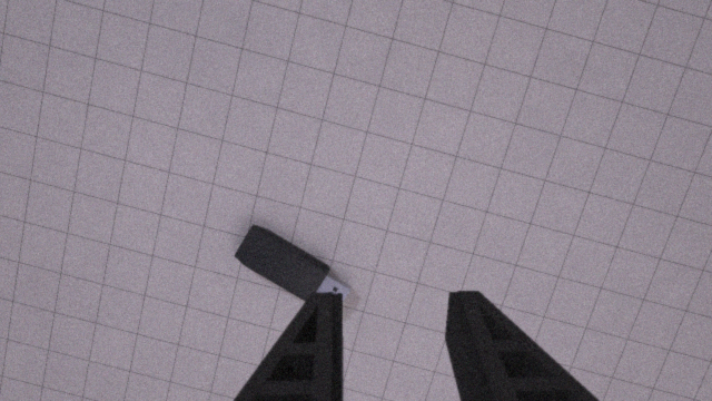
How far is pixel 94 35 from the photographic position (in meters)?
0.219

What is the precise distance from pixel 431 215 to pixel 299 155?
5.9cm

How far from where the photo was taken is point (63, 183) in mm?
232

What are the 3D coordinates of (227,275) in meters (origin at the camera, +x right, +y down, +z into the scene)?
(-0.055, 0.032, 0.238)

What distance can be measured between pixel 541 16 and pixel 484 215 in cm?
8.0

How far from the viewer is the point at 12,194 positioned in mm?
234

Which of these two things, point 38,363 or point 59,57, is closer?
point 59,57

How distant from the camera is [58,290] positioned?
9.54 inches

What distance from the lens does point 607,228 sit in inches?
8.99

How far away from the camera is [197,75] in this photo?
0.221 meters

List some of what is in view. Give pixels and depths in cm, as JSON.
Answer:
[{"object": "plug", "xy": [287, 264], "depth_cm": 22.9}]

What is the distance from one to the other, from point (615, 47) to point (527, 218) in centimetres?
7.4

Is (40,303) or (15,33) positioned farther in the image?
(40,303)

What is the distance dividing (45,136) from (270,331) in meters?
0.123

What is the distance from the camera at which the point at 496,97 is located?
21.9 centimetres

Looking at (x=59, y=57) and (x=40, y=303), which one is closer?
(x=59, y=57)

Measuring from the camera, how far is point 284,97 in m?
0.222

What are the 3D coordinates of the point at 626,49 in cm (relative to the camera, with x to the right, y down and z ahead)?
(10.3, -5.8, 21.4)
